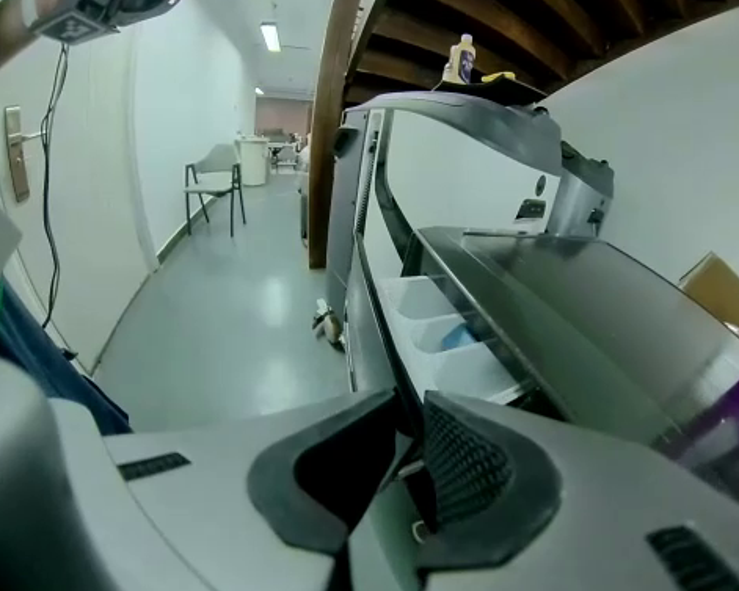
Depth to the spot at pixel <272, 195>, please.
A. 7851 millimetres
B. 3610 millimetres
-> B
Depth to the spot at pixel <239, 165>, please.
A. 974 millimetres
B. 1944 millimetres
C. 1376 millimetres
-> B
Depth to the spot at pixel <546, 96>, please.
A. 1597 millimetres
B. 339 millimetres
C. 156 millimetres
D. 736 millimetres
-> B
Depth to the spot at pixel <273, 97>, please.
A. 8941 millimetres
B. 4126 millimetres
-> B
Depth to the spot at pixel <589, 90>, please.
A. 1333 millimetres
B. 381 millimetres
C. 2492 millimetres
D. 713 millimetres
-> D
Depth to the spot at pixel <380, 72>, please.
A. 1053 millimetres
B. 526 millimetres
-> A
